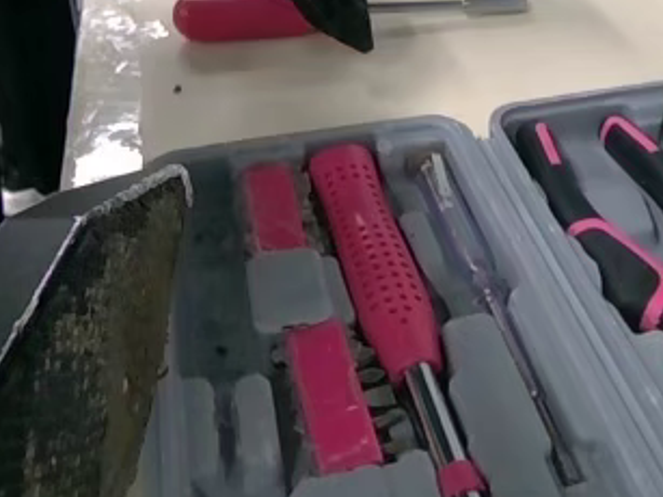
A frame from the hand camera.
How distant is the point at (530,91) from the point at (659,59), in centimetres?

6.8

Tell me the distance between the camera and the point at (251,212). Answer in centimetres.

28.8

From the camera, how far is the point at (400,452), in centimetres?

22.3

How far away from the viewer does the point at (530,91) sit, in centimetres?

35.2

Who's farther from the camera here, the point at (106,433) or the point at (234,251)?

point at (234,251)

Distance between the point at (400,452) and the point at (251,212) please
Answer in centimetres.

10.1

